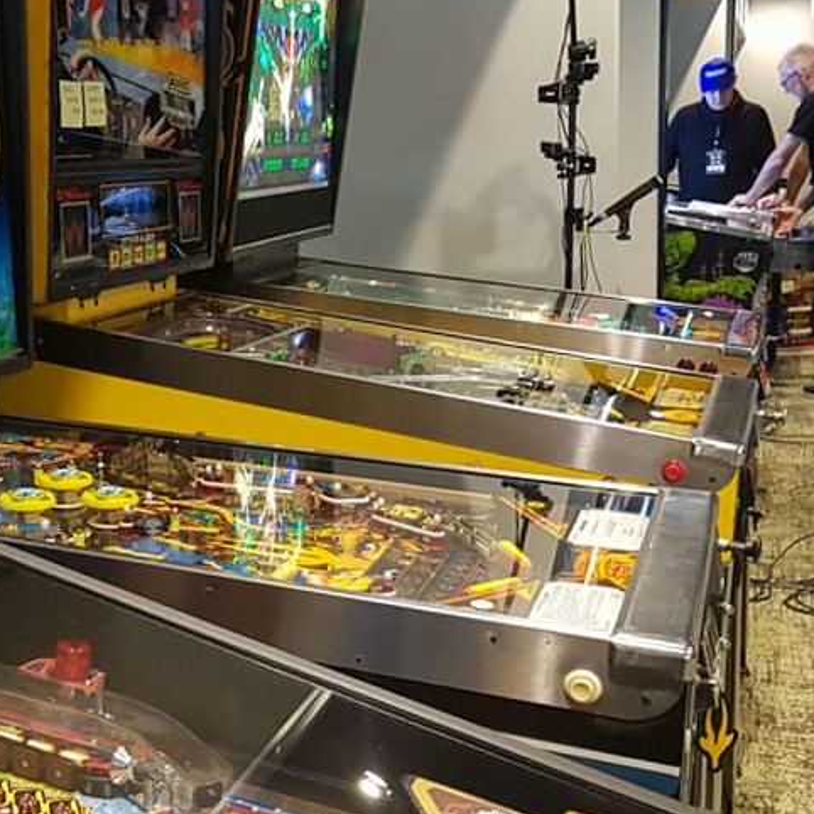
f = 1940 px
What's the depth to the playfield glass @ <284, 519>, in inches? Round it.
79 inches

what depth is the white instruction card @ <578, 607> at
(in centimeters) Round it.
183 centimeters

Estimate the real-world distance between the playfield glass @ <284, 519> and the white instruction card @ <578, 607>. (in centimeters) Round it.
33 centimeters

